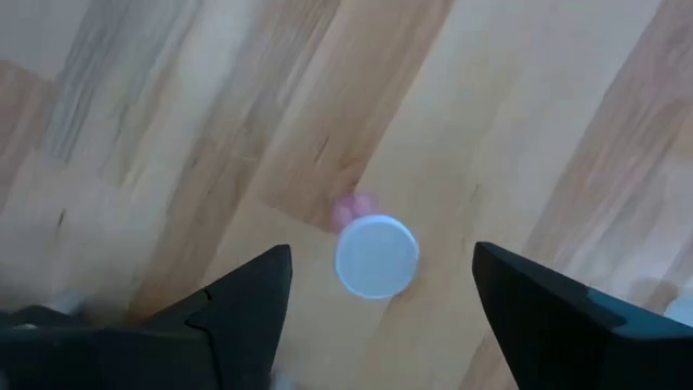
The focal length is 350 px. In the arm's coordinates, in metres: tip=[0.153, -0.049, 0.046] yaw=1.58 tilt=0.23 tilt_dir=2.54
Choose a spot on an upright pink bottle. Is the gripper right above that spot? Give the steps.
Upright pink bottle: at (375, 255)
Where the gripper would land: (382, 259)
Offset right in the image: about -0.003 m
Offset up in the image: about 0.002 m
Image right, in the arm's axes = (cos(yaw), sin(yaw)) = (cos(1.58), sin(1.58)) = (-0.009, 1.000)
Image up, in the arm's axes = (-sin(yaw), cos(yaw)) = (-1.000, -0.009)
Move = offset right * image right + offset up * image up = -0.003 * (-0.009, 1.000) + 0.002 * (-1.000, -0.009) = (-0.002, -0.003) m
Goal = tip + move = (0.153, -0.049) + (-0.002, -0.003) = (0.151, -0.052) m
Length of the move = sqrt((-0.002)^2 + (-0.003)^2) = 0.004 m
Lined up (within 0.02 m)? 0.004 < 0.02, so yes
